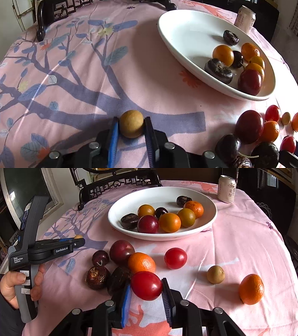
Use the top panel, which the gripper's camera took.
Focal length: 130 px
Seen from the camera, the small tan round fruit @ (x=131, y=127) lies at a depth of 4 inches.
